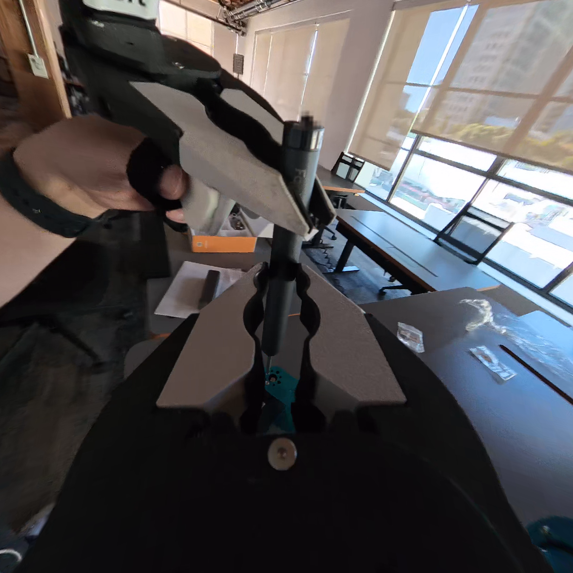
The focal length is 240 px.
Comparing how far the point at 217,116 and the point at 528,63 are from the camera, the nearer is the point at 217,116.
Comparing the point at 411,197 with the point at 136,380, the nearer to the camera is the point at 136,380.
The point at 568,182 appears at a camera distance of 2.422 metres.
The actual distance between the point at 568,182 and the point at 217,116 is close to 3.801 metres.
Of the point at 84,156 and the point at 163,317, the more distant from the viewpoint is the point at 163,317.
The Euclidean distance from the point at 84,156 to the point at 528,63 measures 4.264 metres.
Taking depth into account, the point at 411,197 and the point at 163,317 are 4.212 metres apart.
